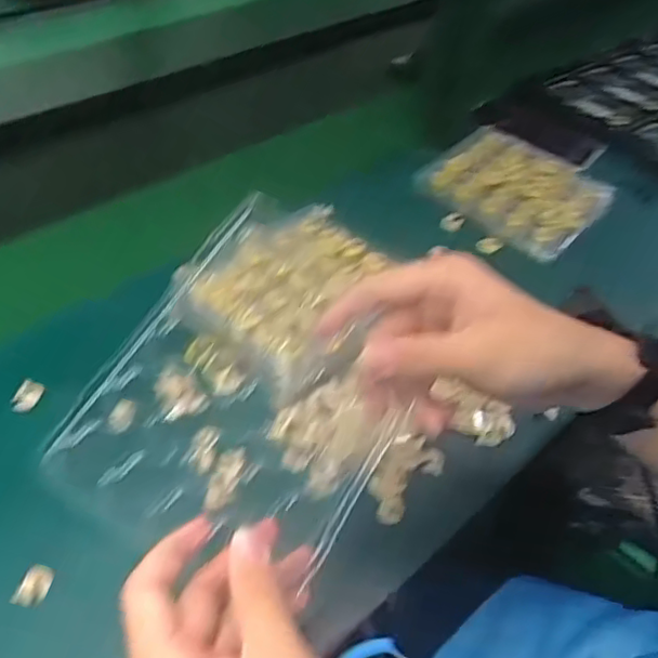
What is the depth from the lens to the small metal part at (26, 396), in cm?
51.8
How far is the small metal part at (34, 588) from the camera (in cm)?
42.2
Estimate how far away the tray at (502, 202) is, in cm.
73.6
